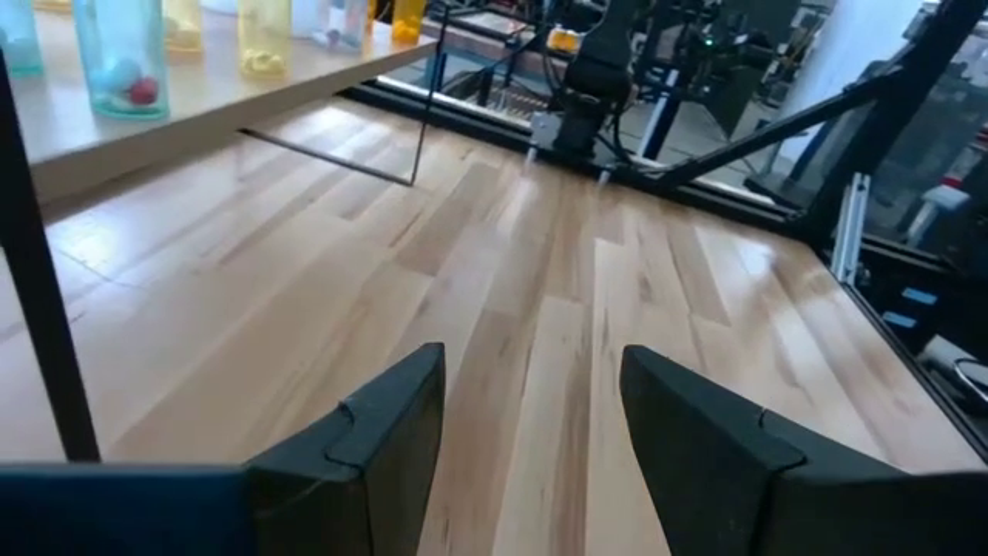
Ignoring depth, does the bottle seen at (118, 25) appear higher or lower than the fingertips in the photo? higher
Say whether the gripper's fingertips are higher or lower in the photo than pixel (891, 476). higher
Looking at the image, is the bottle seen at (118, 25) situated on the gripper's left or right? left
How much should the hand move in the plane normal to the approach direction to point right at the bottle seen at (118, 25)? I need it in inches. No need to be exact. 5 to the left, 3 up
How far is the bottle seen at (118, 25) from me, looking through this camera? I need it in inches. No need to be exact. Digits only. 6
